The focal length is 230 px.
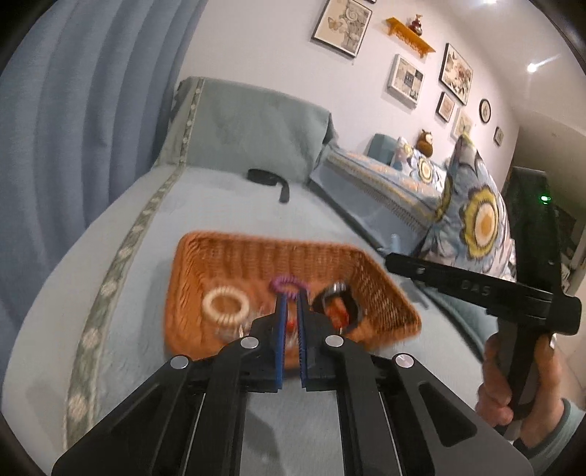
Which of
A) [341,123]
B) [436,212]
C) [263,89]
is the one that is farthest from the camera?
[341,123]

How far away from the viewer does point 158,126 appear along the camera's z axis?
33.05 inches

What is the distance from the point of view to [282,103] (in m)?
0.962

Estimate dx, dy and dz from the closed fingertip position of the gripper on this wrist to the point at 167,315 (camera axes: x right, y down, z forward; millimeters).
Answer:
(-105, 27, 31)

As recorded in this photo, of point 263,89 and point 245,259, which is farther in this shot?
point 263,89

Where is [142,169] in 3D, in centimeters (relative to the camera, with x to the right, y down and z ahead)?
(-62.3, -30.1, 74.7)

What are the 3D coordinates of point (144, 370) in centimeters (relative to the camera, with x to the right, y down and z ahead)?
(-14.5, 12.5, 15.8)

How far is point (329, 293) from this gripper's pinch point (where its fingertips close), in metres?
0.140

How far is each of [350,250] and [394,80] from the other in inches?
57.89

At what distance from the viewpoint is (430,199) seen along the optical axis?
570mm

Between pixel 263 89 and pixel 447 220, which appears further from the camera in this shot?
pixel 263 89

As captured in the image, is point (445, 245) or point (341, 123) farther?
point (341, 123)

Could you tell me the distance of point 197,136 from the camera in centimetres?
88.0

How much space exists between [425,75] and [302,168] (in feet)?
4.374

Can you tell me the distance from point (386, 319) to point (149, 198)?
59.8 centimetres

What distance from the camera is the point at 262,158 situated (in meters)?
1.013

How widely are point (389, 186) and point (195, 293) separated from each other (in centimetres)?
67.0

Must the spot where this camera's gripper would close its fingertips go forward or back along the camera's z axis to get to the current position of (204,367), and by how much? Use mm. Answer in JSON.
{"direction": "back", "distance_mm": 61}

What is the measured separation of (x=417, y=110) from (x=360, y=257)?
1620mm

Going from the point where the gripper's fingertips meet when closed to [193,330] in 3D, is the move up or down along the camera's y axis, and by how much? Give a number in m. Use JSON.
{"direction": "down", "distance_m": 0.050}

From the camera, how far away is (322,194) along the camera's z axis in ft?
3.263

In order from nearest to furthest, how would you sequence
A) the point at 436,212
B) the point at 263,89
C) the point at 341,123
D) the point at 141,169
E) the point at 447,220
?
the point at 447,220
the point at 436,212
the point at 141,169
the point at 263,89
the point at 341,123

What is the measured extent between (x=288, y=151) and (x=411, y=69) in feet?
3.896

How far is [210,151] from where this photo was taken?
0.922 metres

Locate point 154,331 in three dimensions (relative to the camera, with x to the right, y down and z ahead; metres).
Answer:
(-0.155, 0.099, 0.202)

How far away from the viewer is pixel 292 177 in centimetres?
108.4

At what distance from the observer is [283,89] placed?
1.039 m
